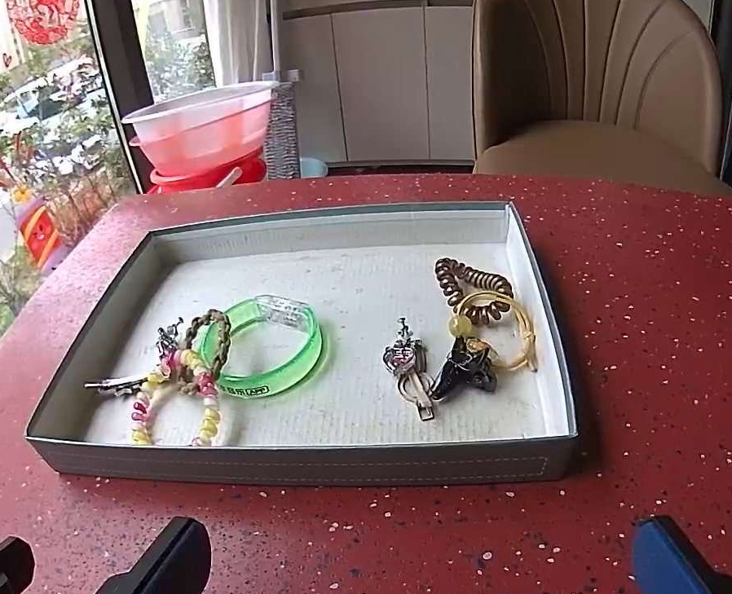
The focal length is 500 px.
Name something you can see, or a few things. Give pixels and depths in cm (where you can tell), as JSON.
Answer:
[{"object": "small silver pendant", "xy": [405, 361], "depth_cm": 27.3}, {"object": "pink-and-yellow bead bracelet", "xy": [143, 411]}, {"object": "brown spiral hair tie", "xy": [474, 292]}, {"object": "green bangle", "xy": [291, 353]}, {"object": "black charm", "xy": [470, 373], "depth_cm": 25.2}, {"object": "tan chair", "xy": [597, 76], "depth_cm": 93.5}]

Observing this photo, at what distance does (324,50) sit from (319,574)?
1613mm

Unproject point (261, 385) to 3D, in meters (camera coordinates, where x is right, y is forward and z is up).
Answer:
(-0.058, 0.267, -0.047)

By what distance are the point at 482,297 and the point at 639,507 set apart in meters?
0.150

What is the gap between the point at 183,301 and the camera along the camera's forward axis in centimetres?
35.9

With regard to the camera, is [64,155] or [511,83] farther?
[64,155]

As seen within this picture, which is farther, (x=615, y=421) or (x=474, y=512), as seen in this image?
(x=615, y=421)

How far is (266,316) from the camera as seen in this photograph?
1.062 ft

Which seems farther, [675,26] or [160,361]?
[675,26]

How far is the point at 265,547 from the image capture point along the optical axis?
8.05 inches

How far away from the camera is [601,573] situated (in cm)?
17.2

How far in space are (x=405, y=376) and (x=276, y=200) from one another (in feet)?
0.913

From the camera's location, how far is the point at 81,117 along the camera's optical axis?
107.0 cm

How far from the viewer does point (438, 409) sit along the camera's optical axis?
0.831ft

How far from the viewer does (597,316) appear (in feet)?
0.987

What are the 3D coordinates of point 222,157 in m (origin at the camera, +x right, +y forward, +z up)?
(-0.333, 1.099, 0.328)

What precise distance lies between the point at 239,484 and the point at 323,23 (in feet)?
5.119

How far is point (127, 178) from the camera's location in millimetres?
1318
